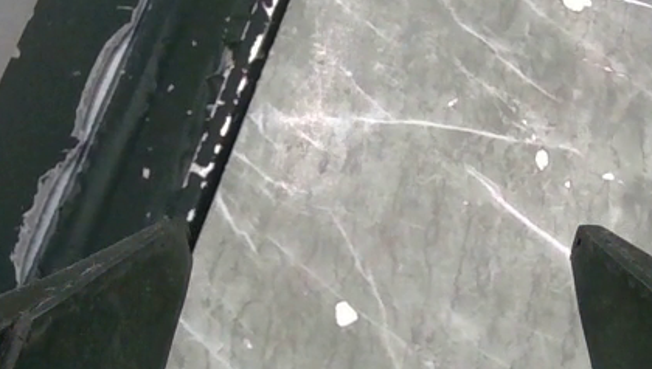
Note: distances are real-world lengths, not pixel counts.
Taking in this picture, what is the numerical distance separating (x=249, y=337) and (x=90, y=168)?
0.353 feet

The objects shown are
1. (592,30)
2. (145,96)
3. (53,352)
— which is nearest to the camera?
(53,352)

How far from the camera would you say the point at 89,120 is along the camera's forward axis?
1.064ft

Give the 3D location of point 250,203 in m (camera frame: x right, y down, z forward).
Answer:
(-0.032, 0.008, 0.304)

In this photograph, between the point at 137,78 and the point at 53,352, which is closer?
the point at 53,352

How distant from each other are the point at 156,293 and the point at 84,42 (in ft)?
0.754

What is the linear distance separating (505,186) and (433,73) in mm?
61

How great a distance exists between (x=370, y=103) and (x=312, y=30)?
4.6cm

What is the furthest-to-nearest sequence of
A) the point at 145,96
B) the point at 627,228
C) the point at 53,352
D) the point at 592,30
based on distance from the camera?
the point at 145,96
the point at 592,30
the point at 627,228
the point at 53,352

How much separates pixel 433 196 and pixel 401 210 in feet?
0.050

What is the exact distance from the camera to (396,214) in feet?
0.951

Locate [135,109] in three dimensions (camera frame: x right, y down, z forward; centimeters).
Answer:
(-8.8, -3.5, 32.5)

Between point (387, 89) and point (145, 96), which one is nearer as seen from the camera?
point (387, 89)

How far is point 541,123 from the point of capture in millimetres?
287

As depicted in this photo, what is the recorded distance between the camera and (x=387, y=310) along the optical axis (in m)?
0.281

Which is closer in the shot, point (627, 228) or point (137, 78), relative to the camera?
point (627, 228)

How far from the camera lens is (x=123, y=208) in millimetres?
314

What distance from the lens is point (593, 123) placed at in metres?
0.282

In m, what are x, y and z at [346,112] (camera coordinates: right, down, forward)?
(0.010, -0.033, 0.305)

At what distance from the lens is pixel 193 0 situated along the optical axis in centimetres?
33.2

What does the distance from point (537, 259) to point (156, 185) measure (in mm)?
171

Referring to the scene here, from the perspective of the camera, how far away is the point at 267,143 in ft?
1.013

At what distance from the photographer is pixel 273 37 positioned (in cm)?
32.1
